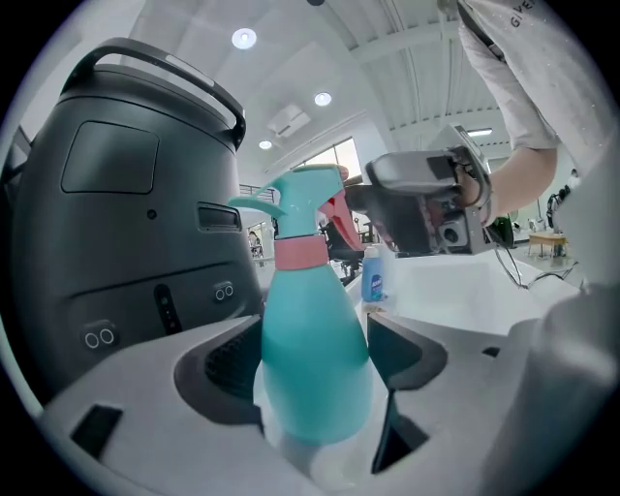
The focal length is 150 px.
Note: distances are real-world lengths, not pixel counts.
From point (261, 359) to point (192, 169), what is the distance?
339 mm

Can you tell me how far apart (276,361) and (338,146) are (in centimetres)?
610.2

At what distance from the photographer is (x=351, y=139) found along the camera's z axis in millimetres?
4359

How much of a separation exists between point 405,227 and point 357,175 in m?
5.320

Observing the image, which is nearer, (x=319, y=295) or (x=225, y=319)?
(x=319, y=295)

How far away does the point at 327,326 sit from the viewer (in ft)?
0.211

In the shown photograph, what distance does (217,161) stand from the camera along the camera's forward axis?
0.953 feet

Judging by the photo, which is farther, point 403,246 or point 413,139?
point 413,139

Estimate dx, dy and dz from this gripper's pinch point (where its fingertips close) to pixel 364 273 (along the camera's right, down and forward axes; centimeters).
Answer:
(9.8, 0.2, 16.8)

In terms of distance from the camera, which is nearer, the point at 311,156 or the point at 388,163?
the point at 388,163

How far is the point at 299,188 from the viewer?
7.4 cm

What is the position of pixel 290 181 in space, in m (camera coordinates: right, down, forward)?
(-0.011, -0.035, 0.075)

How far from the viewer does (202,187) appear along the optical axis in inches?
9.85

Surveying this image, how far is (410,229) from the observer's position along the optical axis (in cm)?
13.7

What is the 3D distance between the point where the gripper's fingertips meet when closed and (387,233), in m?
0.108

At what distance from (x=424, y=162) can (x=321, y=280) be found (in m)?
0.108

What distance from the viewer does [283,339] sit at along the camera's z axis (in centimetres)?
6.7

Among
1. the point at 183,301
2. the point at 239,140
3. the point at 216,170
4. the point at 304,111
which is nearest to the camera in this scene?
the point at 183,301

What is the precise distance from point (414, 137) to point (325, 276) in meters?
3.614

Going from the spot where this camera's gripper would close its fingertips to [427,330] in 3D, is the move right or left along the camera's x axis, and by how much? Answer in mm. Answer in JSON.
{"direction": "right", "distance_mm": 45}

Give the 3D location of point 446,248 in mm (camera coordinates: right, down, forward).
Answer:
(156, 3, 134)

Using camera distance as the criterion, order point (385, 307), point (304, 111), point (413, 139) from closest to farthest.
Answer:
point (385, 307) → point (413, 139) → point (304, 111)

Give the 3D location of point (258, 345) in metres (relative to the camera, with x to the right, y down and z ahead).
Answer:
(-0.031, 0.059, 0.074)

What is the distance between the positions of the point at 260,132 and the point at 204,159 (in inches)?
233.23

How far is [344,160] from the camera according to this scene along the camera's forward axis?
4790mm

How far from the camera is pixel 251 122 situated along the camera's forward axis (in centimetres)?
386.7

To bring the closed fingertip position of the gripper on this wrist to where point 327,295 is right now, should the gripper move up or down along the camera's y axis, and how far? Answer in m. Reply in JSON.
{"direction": "up", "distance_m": 0.029}
